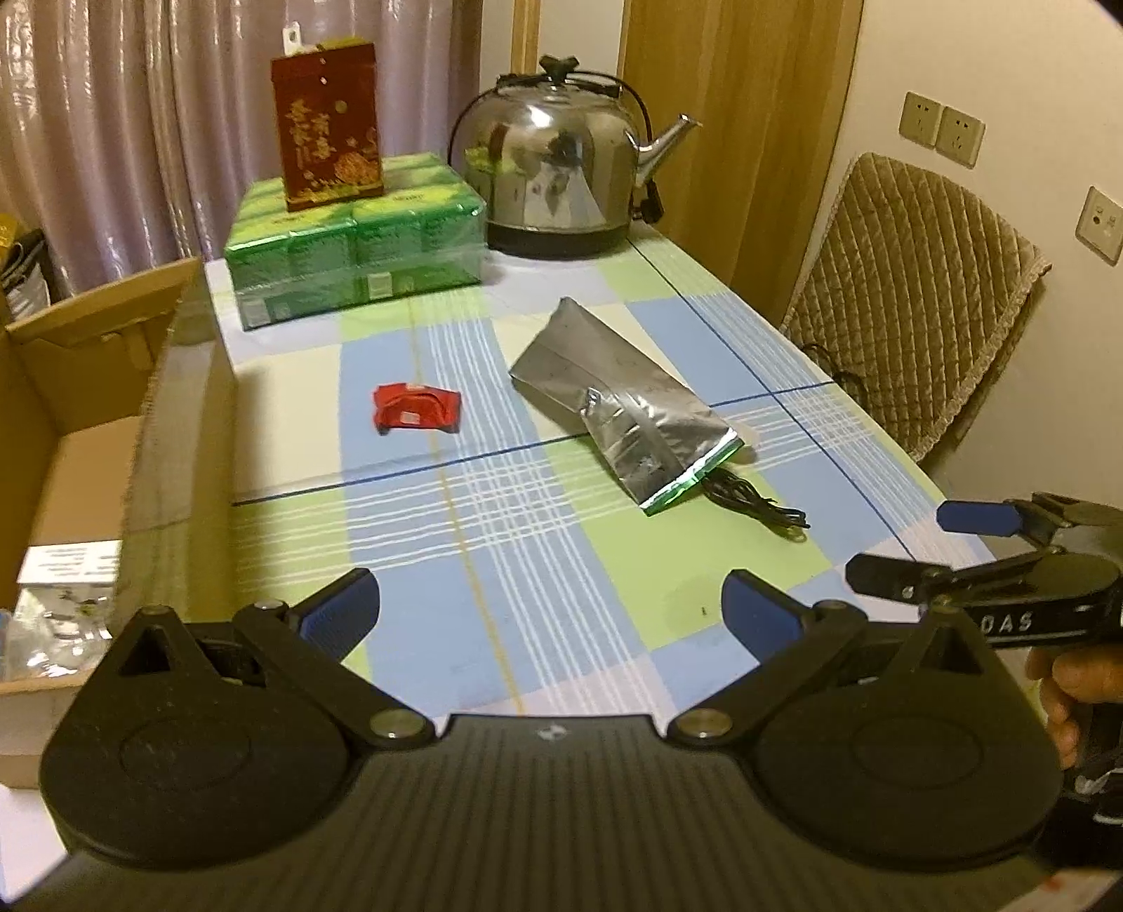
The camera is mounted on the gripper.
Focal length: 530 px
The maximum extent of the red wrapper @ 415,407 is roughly 0.066 m.
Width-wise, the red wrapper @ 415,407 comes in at 0.033 m.
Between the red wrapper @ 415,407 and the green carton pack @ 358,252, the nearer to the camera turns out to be the red wrapper.
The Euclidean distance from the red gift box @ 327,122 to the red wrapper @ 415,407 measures 0.307 m.
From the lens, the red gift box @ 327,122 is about 0.399 m away.
